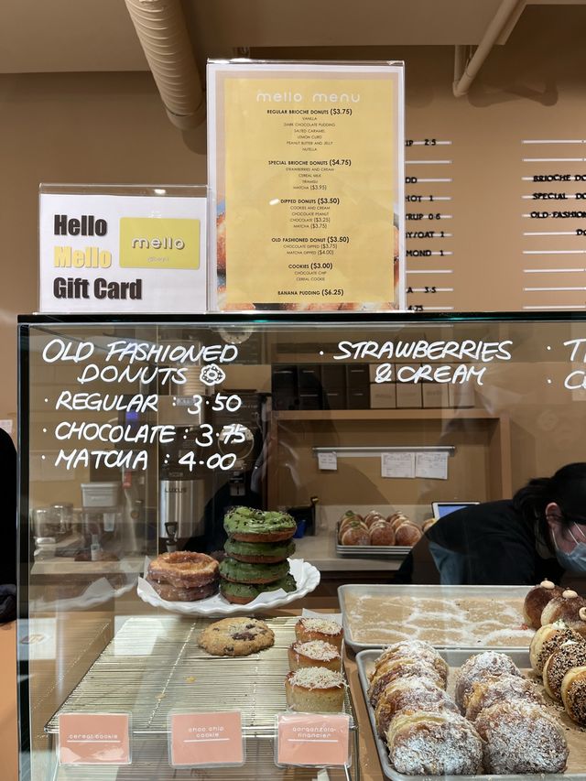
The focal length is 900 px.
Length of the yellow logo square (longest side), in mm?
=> Around 98 millimetres
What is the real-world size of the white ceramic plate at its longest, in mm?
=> Around 228 millimetres
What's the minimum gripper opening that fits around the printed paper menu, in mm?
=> Around 238 millimetres
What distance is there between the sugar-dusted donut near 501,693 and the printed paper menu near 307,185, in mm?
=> Around 668 millimetres
